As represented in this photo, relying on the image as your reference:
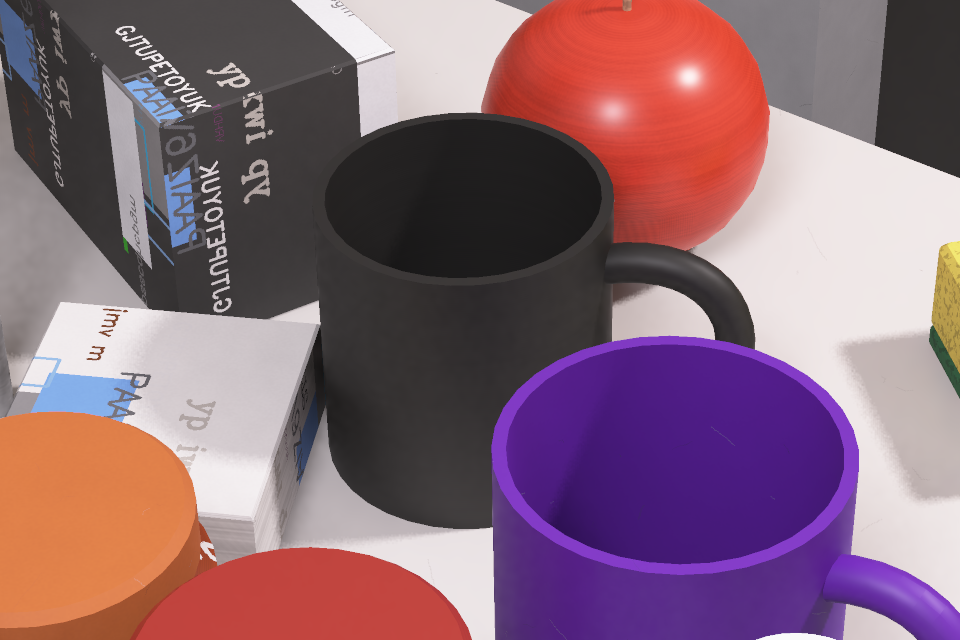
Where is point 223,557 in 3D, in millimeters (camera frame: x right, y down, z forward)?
(-62, 57, 624)

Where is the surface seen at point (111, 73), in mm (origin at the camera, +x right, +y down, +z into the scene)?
(-97, -65, 688)

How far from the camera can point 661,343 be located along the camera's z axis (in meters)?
0.560

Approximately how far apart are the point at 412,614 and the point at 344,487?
0.200 meters

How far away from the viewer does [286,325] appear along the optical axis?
2.212ft

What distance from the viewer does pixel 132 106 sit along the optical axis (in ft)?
2.230

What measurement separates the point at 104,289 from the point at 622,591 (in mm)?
271

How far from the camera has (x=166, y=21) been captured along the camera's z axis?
708 millimetres

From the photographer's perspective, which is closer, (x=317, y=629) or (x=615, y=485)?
(x=317, y=629)

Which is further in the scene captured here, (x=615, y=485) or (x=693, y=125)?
(x=693, y=125)

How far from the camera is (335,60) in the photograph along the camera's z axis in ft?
2.264

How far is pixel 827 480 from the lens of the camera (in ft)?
1.801

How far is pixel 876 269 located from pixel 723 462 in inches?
6.96

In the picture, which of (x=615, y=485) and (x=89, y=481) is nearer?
(x=89, y=481)

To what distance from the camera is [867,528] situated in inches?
25.62

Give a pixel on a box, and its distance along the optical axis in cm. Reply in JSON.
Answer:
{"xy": [194, 134], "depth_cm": 67.4}

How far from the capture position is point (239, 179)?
27.18 inches

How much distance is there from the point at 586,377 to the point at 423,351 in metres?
0.071
